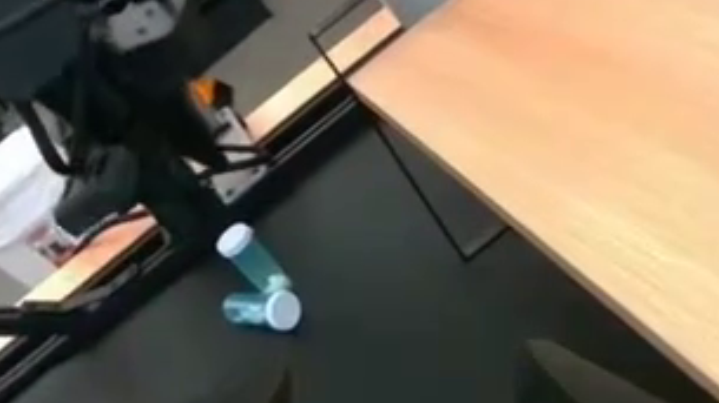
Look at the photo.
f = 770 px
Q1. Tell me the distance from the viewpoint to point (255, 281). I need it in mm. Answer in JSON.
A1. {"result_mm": 563}

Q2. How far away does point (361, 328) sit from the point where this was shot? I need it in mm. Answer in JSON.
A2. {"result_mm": 495}

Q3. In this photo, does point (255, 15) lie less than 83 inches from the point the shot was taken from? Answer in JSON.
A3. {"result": false}

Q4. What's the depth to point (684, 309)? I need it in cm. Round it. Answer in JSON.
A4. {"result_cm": 20}

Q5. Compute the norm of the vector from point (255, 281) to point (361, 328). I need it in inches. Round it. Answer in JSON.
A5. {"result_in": 4}

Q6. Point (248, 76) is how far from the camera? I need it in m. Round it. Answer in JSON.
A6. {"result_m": 3.42}

